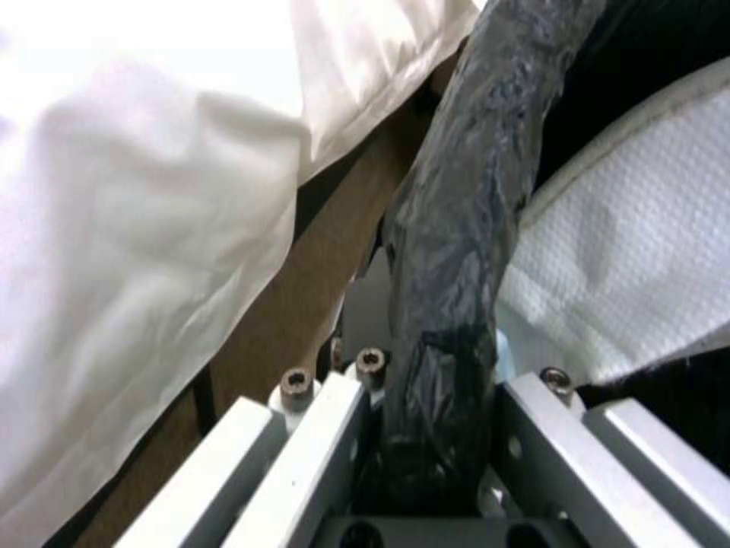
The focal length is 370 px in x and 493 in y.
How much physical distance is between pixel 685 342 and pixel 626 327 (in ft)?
0.069

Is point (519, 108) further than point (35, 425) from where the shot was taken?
No

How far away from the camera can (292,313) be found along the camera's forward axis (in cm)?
69.9

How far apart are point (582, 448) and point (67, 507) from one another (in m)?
0.232

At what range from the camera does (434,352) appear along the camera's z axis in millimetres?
73

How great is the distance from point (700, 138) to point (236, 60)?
0.195m

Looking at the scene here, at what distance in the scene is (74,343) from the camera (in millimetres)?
144

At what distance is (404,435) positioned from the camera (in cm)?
7.3

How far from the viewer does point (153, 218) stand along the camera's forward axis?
0.500 feet

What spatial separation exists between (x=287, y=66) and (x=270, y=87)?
0.017 m

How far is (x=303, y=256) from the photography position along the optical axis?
30.58 inches

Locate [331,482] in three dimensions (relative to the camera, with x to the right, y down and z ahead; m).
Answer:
(-0.006, 0.029, 0.070)

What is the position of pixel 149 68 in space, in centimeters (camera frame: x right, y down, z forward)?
(-7.6, -5.4, 13.1)

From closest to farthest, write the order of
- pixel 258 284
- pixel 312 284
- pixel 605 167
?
pixel 605 167
pixel 258 284
pixel 312 284

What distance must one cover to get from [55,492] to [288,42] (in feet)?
0.656

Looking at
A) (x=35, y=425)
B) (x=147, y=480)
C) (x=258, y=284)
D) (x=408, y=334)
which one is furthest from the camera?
(x=147, y=480)

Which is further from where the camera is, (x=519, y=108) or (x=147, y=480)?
(x=147, y=480)

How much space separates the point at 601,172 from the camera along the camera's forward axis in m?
0.169

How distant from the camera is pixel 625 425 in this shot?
74 millimetres

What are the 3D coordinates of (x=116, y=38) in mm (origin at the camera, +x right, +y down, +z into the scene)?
(-82, -58, 121)

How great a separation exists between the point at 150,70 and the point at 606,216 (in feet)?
0.635

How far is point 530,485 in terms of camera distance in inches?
3.00
